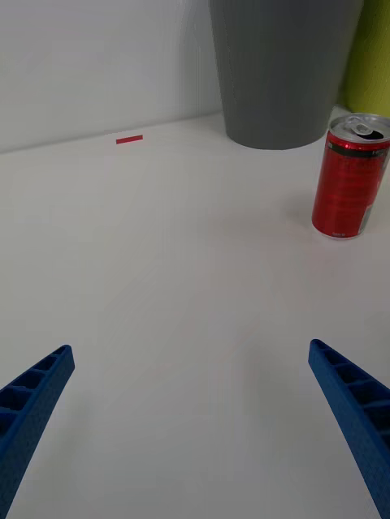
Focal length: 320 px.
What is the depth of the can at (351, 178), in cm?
27.9
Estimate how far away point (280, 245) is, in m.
0.309
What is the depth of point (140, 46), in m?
0.483
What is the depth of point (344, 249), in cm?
29.6
